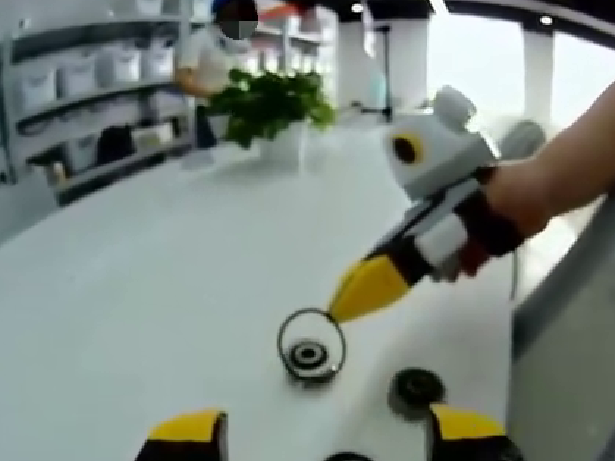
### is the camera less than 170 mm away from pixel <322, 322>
No.

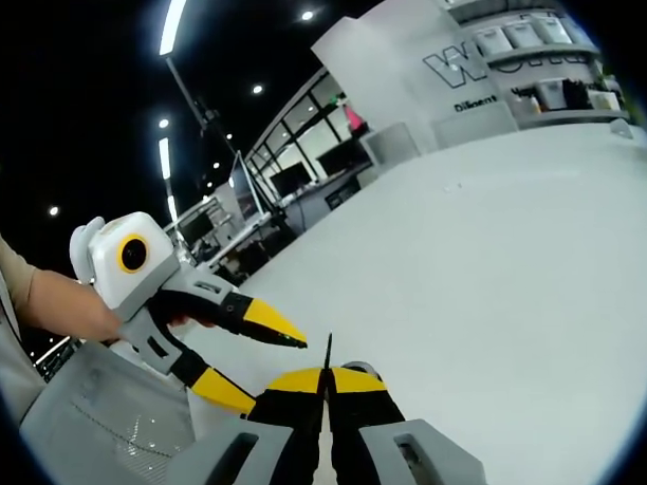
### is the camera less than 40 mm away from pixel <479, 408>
No.

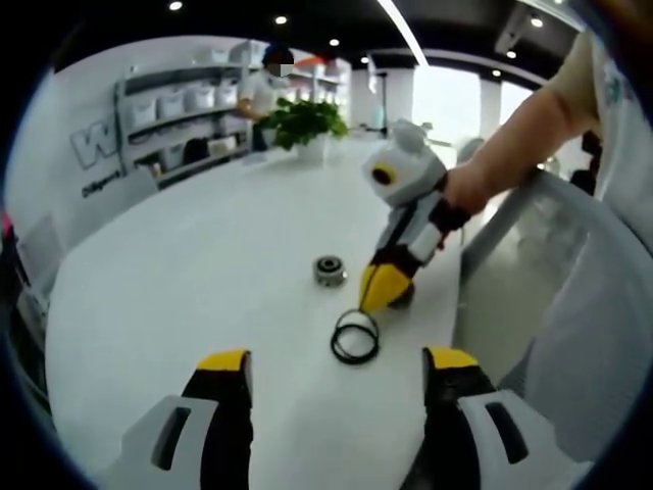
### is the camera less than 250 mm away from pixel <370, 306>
Yes.

